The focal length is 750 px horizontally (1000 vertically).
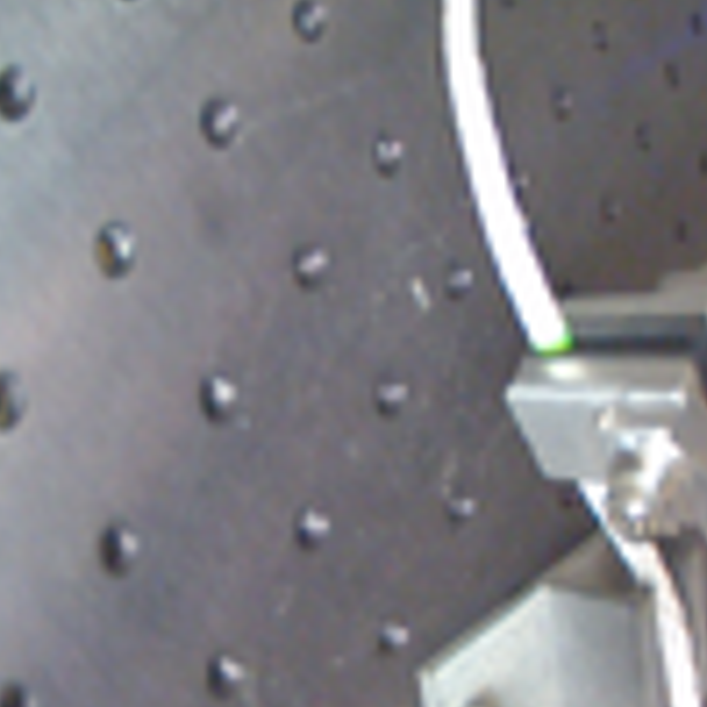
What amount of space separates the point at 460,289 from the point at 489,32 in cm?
4.5

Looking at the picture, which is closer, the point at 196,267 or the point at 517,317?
the point at 196,267

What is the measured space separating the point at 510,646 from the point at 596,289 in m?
0.069

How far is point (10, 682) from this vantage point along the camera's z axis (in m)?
0.102

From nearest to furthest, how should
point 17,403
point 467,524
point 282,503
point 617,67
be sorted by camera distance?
point 17,403
point 282,503
point 467,524
point 617,67

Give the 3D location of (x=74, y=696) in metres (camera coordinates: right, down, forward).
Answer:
(-0.043, 0.040, 0.107)

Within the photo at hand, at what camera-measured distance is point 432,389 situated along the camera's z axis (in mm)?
147

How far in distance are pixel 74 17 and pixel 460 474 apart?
9.8 cm

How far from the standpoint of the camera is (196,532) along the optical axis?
119 mm

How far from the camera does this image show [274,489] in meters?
0.128

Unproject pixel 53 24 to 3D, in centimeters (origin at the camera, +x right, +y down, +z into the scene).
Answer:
(-4.7, -3.9, 10.8)

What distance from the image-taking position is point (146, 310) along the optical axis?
116 millimetres

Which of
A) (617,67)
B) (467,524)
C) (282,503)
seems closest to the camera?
(282,503)

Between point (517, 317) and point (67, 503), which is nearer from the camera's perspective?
point (67, 503)

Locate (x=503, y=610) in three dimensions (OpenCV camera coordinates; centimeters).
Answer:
(3.2, 4.1, 15.5)

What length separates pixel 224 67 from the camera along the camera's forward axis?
12.5cm

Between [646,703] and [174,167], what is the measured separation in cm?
12.0

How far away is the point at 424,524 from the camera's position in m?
0.145

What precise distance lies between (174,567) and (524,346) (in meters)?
0.085

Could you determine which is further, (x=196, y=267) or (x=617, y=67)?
(x=617, y=67)

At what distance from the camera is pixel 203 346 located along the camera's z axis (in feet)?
0.398

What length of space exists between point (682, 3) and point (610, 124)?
2.24 inches

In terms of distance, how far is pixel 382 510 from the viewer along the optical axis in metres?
0.140
